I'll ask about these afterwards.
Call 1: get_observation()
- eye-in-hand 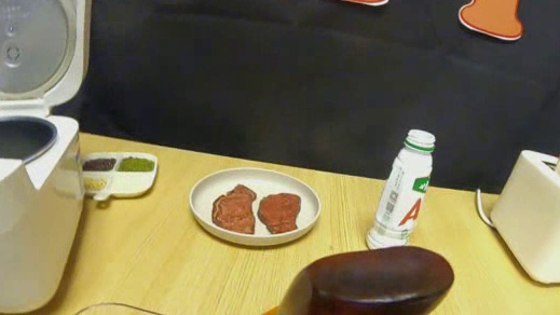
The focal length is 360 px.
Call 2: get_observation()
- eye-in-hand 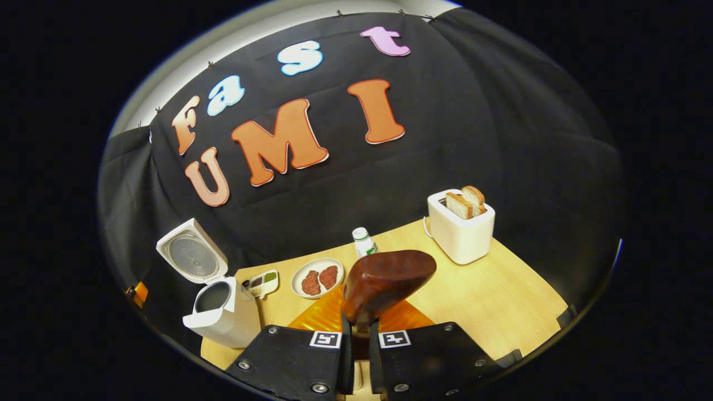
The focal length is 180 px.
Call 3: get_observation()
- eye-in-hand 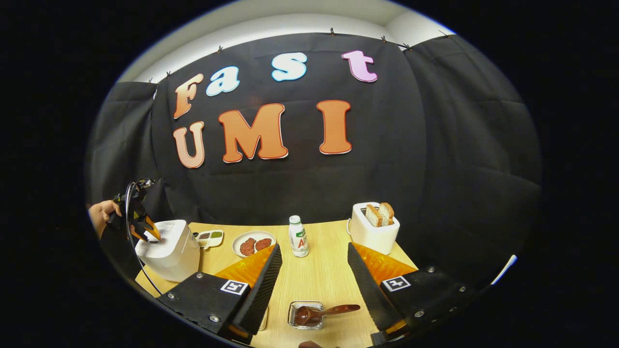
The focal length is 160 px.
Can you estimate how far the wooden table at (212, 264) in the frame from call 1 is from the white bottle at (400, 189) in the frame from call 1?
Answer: 27.1 cm
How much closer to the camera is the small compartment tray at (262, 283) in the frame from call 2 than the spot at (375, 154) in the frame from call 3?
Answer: 14.4 cm
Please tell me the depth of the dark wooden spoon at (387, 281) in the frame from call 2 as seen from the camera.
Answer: 6.0 cm
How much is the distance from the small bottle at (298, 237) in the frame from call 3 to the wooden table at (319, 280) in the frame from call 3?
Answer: 19.1 cm
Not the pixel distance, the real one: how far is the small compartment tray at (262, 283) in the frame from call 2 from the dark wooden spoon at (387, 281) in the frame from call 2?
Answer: 78.2 cm
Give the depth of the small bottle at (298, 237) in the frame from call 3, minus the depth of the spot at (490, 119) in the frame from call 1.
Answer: -18.8 cm
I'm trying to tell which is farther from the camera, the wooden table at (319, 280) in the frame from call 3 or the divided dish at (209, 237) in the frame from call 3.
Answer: The divided dish
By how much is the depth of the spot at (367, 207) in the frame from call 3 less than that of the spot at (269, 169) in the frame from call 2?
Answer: 14.1 cm
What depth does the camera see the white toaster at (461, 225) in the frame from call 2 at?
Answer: 35.9 cm
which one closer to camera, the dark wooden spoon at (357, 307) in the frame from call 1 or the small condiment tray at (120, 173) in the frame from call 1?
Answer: The dark wooden spoon
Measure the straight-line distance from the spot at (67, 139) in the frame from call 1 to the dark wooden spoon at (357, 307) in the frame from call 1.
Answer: 43.2 cm
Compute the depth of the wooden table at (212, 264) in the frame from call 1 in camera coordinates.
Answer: 42.8 cm
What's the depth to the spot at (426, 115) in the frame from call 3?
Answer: 64.8 cm
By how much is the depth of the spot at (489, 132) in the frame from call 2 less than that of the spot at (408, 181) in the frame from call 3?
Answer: 16.7 cm
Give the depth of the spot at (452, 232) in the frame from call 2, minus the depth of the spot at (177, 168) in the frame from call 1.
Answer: -28.6 cm
